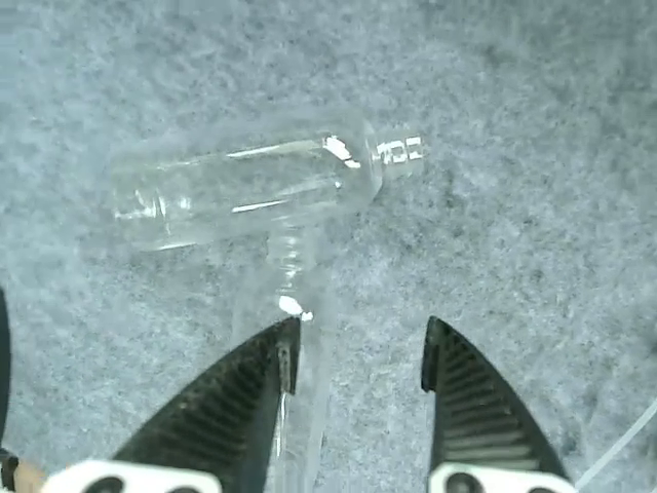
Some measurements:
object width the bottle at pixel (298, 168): 44 mm
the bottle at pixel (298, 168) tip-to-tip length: 133 mm
